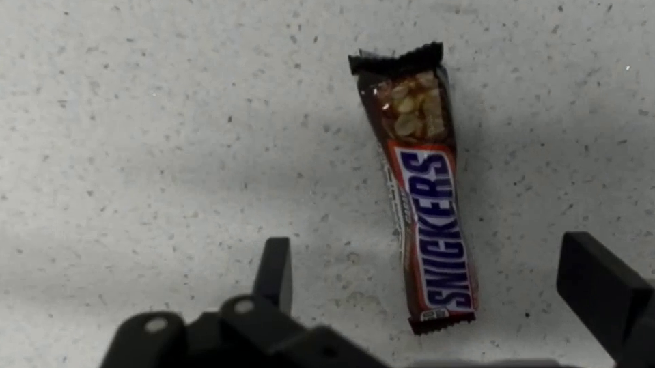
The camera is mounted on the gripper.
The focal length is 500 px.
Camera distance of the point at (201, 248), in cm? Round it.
~22 cm
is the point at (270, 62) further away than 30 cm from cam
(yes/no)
no
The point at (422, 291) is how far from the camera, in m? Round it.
~0.21 m
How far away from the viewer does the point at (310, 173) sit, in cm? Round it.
~21 cm
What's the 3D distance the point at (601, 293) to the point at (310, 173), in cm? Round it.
~12 cm
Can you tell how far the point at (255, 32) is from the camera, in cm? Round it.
~19 cm
